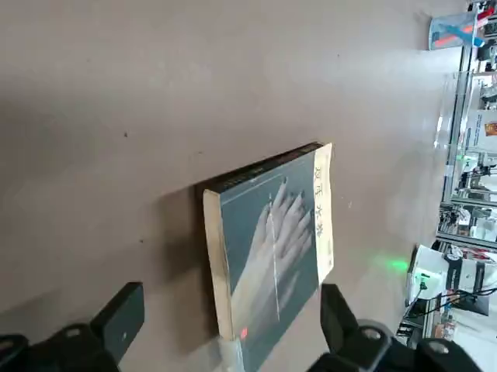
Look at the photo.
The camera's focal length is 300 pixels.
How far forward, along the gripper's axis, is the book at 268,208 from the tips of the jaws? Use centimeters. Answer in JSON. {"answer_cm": 9.1}
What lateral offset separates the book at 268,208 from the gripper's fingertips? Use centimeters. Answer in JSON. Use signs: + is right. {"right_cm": 2.1}
